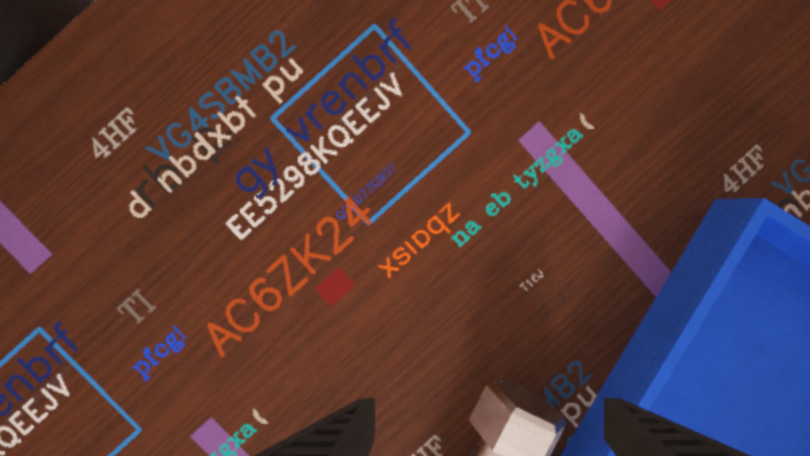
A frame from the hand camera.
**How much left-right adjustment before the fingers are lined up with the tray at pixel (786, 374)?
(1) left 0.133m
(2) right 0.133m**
(2) right 0.133m

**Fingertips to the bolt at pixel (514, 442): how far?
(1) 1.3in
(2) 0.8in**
(1) 1.3in

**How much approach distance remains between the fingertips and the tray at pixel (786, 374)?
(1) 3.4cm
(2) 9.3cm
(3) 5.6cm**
(3) 5.6cm

